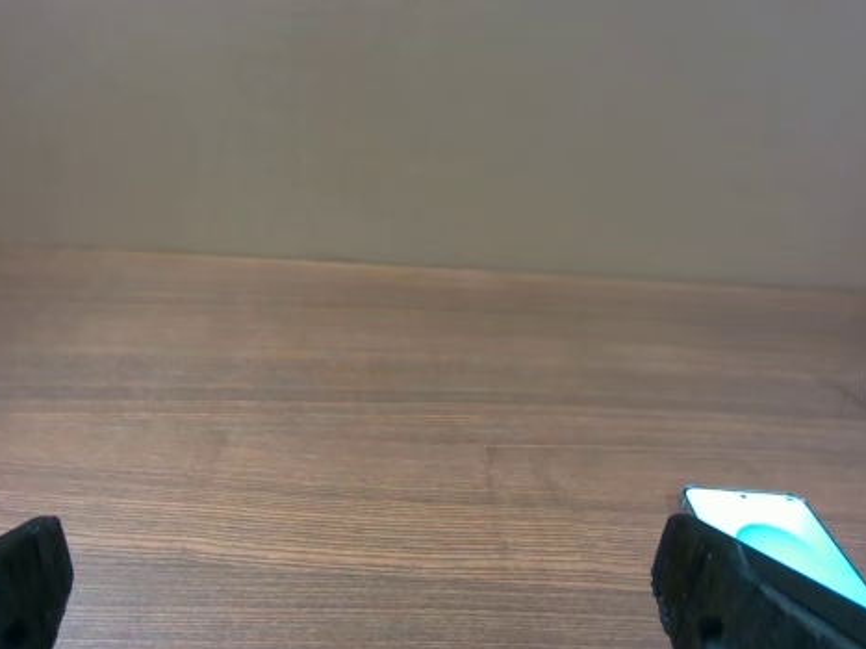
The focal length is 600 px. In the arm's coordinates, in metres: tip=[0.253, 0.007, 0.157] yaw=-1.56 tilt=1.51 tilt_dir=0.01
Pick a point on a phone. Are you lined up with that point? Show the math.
Phone: pixel (766, 518)
Where the gripper would land, going straight down: below the picture
Error right in the picture ≈ 0.235 m
Error up in the picture ≈ 0.174 m
Picture right, in the arm's axes = (cos(yaw), sin(yaw)) = (cos(-1.56), sin(-1.56)) = (0.011, -1.000)
Picture up, in the arm's axes = (-sin(yaw), cos(yaw)) = (1.000, 0.011)
Move = error right · picture right + error up · picture up = 0.235 · (0.011, -1.000) + 0.174 · (1.000, 0.011) = (0.177, -0.233) m
Target = tip + move = (0.253, 0.007) + (0.177, -0.233) = (0.430, -0.226) m
Distance to move = √(0.177² + (-0.233)²) = 0.293 m
Lined up (within 0.02 m)? 0.293 ≥ 0.02, so no
